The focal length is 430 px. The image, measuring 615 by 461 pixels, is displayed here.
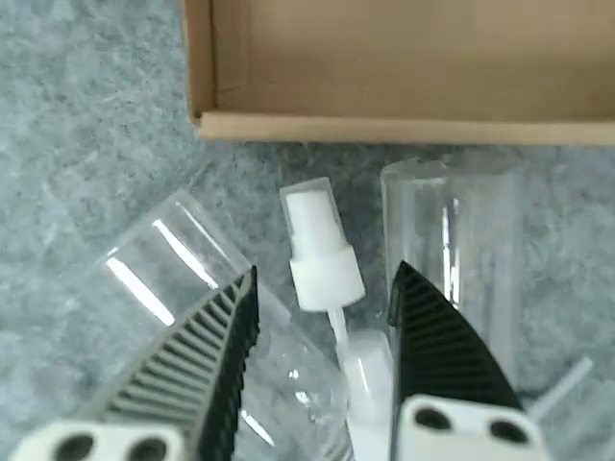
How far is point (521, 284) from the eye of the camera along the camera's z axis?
0.158 metres

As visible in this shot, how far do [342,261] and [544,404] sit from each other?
0.352 ft

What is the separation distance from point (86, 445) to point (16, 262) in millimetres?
103

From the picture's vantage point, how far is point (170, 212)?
14.7 centimetres

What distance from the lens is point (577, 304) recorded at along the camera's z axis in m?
0.161

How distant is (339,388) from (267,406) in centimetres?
2.8

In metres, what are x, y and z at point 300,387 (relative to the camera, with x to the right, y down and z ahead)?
(-0.002, 0.058, 0.164)

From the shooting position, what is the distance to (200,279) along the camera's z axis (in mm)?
153

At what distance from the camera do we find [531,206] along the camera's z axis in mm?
151

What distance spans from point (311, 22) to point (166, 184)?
0.070m

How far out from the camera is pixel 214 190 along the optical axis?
0.478 feet

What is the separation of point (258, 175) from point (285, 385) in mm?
80

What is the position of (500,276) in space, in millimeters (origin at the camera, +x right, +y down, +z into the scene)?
(70, 15, 157)

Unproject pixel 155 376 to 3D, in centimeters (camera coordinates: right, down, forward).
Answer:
(-3.1, 2.9, 8.9)

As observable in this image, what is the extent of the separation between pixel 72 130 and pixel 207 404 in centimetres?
10.3

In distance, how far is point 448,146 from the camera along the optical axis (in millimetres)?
145

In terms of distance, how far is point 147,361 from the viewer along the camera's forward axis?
0.092 metres

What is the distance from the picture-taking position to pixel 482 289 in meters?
0.158
